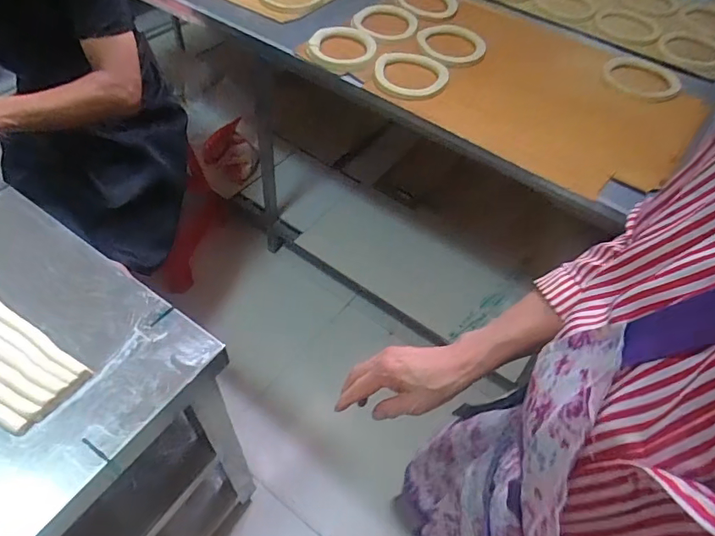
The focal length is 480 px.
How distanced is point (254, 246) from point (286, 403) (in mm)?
574

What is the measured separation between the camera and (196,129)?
2.00m

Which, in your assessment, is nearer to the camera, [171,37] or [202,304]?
[202,304]

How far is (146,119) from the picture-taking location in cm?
116.0

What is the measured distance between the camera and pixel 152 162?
3.871ft

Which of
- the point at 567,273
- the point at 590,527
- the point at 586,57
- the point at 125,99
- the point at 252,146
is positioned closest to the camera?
the point at 590,527

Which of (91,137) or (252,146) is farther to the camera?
(252,146)

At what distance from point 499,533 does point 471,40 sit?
109.9cm

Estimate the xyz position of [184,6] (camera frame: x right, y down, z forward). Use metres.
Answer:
(-0.451, -0.681, 1.233)

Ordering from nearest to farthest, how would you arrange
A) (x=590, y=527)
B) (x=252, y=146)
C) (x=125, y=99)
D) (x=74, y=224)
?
(x=590, y=527)
(x=125, y=99)
(x=74, y=224)
(x=252, y=146)

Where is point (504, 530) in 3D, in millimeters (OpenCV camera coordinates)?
(135, 241, 447)

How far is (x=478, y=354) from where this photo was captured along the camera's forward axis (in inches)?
18.93

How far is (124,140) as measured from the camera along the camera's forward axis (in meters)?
1.12

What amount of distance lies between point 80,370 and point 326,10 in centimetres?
113.8

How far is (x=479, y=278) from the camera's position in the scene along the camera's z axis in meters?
1.63

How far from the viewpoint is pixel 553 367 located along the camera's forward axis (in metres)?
0.32

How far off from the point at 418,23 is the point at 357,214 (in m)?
0.70

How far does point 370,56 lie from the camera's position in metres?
1.08

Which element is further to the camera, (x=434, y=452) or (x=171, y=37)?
(x=171, y=37)

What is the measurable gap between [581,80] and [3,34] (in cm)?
135.4

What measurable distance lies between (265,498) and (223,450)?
17.45 inches

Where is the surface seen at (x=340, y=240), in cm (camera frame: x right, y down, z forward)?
(-5.8, -9.8, 168.1)

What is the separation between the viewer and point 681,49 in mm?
1300
